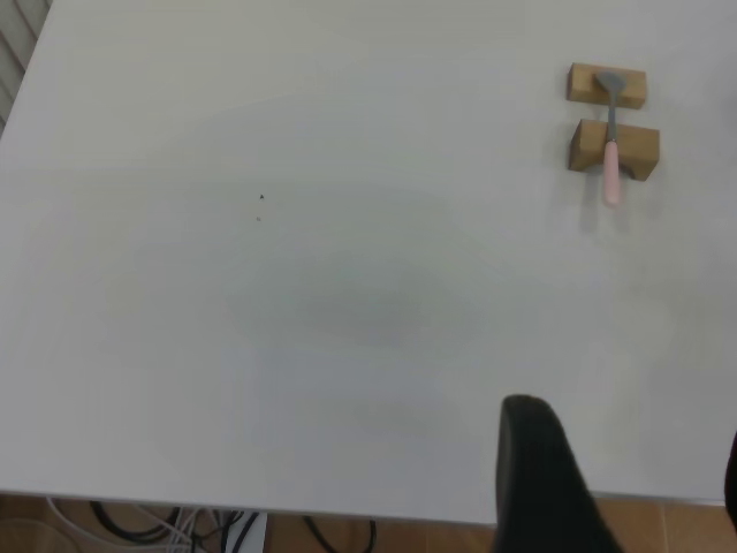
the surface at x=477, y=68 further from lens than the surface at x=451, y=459 Yes
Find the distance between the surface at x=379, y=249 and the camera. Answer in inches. 21.7
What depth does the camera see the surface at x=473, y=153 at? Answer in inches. 23.3
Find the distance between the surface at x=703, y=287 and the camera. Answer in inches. 21.2
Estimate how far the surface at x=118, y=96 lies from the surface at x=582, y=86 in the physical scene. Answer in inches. 15.8
